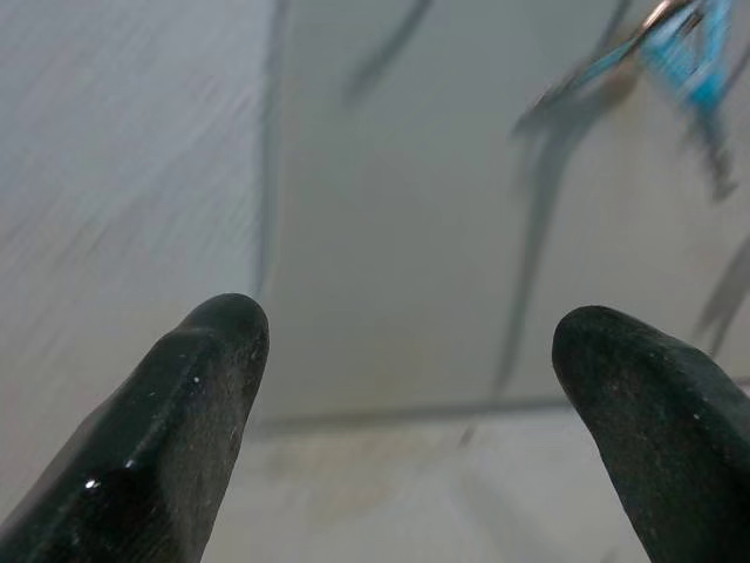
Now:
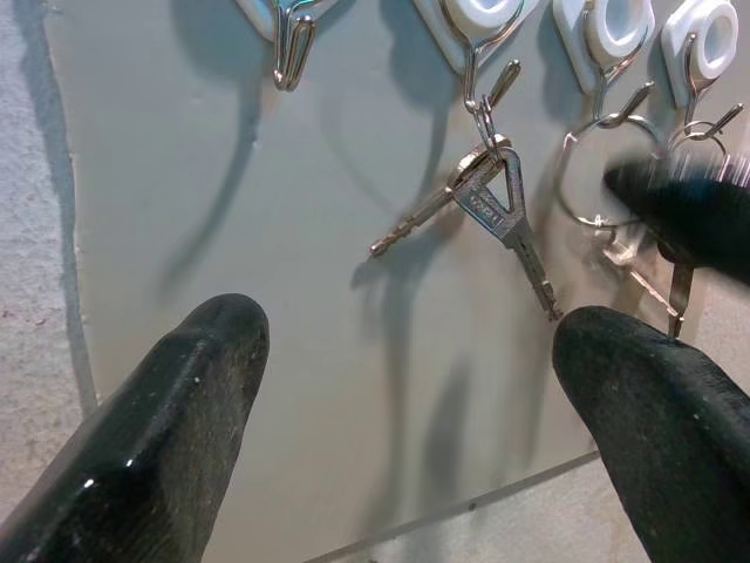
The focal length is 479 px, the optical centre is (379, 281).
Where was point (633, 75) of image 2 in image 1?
out of view
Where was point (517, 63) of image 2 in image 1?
out of view
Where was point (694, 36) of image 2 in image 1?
out of view
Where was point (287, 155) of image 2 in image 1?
out of view
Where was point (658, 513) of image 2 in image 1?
on the gripper
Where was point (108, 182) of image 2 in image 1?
out of view
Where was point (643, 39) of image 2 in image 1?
out of view
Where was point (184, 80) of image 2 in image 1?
out of view
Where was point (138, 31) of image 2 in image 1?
out of view
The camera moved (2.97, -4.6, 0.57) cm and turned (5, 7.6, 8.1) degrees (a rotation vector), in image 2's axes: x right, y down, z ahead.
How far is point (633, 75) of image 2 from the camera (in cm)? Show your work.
Same point in image 1: out of view, so can't triangulate
Depth: about 18.8 cm
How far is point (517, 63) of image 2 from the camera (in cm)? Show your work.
Same point in image 1: out of view, so can't triangulate
Depth: about 15.9 cm
